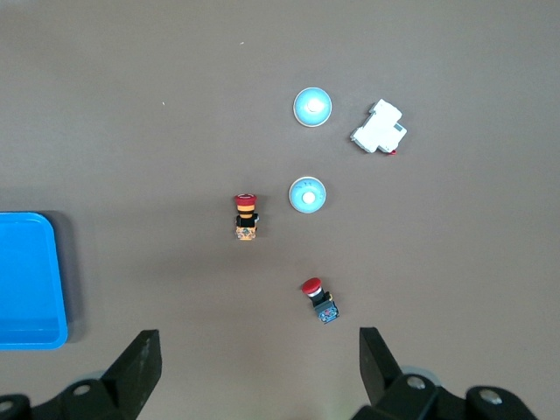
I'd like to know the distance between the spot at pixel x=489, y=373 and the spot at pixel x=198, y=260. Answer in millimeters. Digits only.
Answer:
605
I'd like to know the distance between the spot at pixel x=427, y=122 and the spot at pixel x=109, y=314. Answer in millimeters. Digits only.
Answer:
684
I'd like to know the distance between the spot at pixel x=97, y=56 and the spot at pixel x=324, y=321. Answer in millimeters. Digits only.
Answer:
604
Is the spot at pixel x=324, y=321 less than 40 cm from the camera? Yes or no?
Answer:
no
